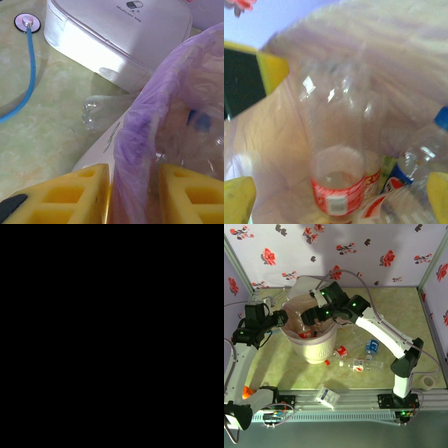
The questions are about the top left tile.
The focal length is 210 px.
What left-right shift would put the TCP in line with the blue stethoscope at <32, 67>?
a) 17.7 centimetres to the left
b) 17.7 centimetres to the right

a)

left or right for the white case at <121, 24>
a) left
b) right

a)

